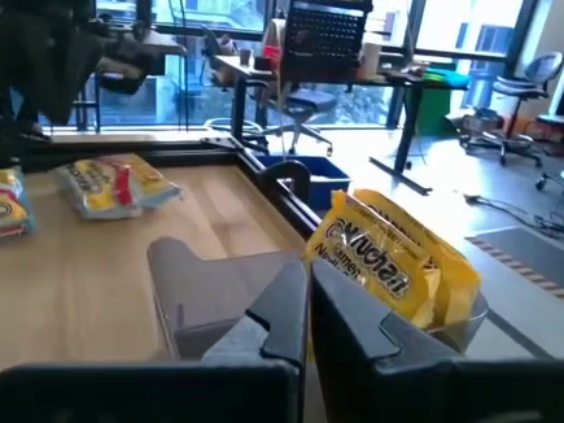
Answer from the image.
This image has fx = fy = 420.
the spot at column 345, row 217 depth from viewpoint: 0.31 metres.
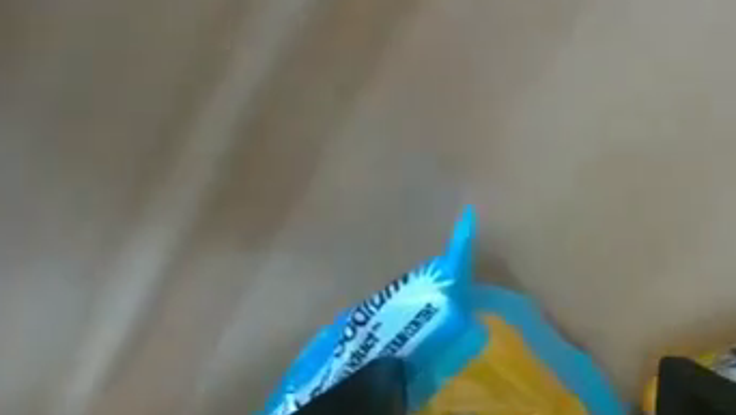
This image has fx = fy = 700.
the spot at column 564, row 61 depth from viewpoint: 0.11 metres.
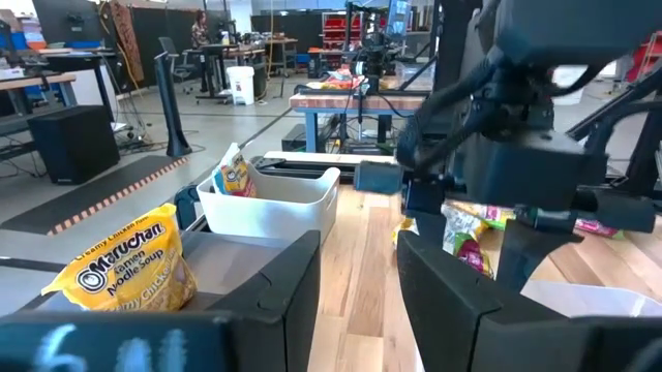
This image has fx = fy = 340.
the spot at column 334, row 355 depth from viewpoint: 0.32 metres.
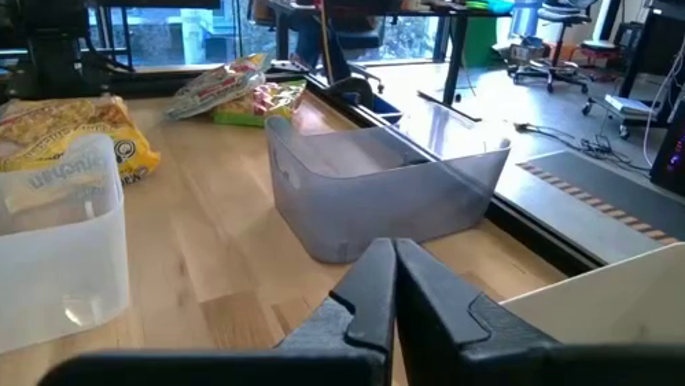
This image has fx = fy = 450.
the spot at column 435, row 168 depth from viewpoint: 0.34 metres.
